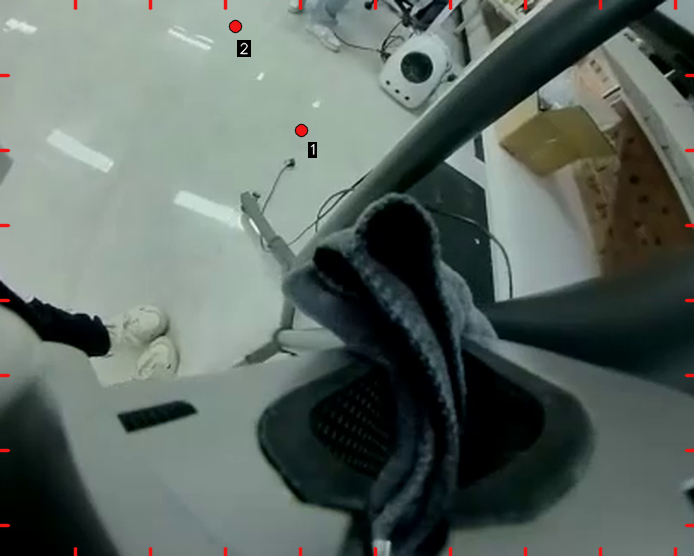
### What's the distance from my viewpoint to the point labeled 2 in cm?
Looking through the camera, the point labeled 2 is about 97.0 cm away.

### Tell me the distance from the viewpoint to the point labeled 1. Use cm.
The z-distance from the camera to the point labeled 1 is 101.8 cm.

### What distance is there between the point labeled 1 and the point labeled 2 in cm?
distance from the point labeled 1 to the point labeled 2 is roughly 76.3 cm

